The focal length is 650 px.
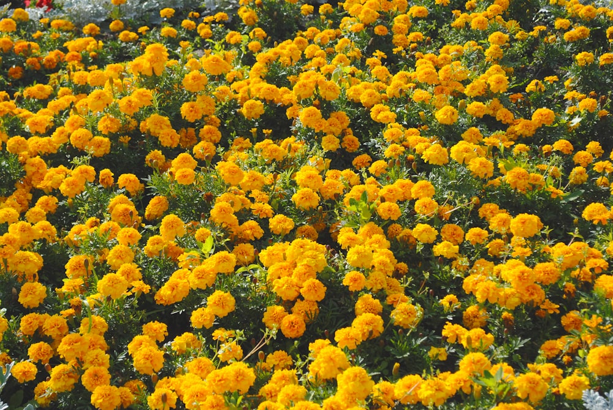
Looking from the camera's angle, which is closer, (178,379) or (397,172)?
(178,379)

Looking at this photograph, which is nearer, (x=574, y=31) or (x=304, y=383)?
(x=304, y=383)

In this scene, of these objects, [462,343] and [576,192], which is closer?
[462,343]

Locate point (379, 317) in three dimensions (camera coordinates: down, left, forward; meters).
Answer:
(0.51, -0.33, 2.93)

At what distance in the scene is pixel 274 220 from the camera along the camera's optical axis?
357cm

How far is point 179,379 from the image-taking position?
2746 mm

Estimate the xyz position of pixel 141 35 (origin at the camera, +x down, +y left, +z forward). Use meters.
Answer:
(-1.70, 1.66, 6.52)

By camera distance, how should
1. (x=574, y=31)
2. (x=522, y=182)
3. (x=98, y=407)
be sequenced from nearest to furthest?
1. (x=98, y=407)
2. (x=522, y=182)
3. (x=574, y=31)

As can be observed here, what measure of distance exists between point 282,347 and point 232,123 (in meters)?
2.07

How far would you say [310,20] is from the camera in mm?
6523

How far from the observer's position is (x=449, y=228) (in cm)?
357

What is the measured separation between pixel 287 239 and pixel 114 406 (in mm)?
1401

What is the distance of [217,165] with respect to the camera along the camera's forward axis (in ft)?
12.6

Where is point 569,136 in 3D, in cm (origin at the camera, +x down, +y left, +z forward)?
(-48, -183, 450)

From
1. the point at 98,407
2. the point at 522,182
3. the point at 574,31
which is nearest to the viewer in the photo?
the point at 98,407

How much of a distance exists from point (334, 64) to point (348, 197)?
1.71 m

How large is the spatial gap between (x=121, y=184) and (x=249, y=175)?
774mm

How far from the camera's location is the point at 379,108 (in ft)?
14.6

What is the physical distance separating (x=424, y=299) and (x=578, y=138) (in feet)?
6.78

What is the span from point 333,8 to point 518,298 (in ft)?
14.5

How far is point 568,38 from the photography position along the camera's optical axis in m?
5.26

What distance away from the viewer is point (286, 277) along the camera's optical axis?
3.11 meters

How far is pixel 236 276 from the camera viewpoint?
3.29 meters
